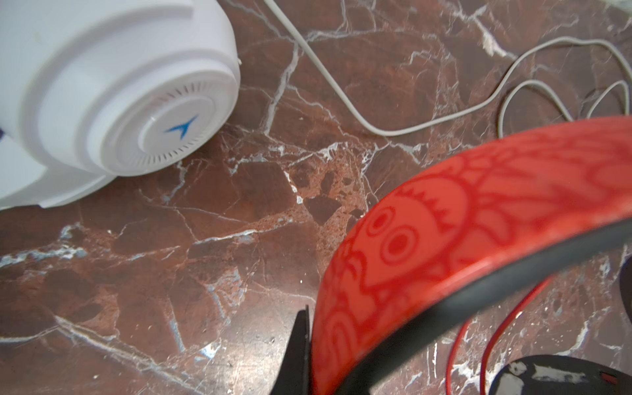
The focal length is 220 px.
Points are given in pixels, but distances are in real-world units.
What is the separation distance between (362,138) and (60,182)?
193mm

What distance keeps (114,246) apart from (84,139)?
3.73 inches

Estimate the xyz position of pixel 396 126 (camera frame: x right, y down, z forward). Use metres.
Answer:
(0.078, -0.062, 0.212)

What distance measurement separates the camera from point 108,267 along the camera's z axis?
0.142 metres

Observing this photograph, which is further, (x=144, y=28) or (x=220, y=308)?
(x=220, y=308)

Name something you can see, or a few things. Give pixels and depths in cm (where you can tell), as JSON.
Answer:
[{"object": "red headphones", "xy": [478, 212]}, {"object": "white headphones", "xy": [119, 92], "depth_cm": 7.4}]

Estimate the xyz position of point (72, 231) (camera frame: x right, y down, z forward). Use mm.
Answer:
(-150, 20, 137)

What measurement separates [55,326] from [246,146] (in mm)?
155

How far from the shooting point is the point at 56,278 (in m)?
0.134

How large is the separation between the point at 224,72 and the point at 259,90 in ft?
0.251

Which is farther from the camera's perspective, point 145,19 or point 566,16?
point 566,16

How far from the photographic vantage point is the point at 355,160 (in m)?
0.198

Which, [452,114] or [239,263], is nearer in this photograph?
[239,263]

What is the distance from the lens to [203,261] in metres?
0.159

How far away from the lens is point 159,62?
0.250 feet

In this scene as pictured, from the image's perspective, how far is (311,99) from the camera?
0.611 feet

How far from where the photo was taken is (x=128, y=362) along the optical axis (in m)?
0.145

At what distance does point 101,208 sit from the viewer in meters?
0.142
